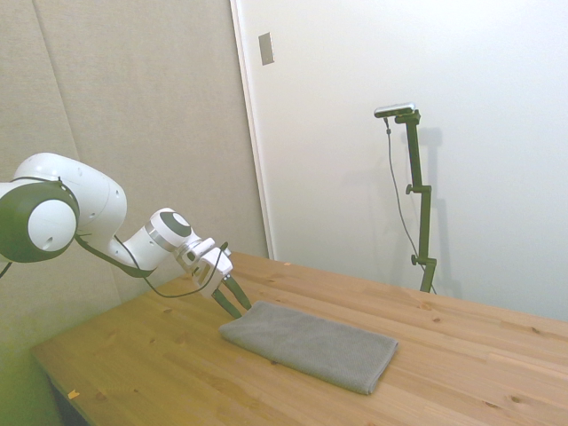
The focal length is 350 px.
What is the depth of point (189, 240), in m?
0.911
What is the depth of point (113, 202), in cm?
63.9
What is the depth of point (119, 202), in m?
0.656
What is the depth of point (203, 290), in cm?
97.2
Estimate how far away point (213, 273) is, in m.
0.882
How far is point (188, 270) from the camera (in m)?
0.909
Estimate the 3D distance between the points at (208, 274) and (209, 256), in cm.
7.4
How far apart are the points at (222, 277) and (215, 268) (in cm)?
3.3
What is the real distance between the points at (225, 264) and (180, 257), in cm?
13.8
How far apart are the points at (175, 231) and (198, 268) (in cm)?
13.2
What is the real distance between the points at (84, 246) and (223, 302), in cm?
38.7
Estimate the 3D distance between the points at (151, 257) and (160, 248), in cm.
3.1
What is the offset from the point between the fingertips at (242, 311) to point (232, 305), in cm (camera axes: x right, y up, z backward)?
-3.1, 0.4, -3.9
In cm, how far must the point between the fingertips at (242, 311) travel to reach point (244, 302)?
5.1
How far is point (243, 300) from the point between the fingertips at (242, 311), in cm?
5.3
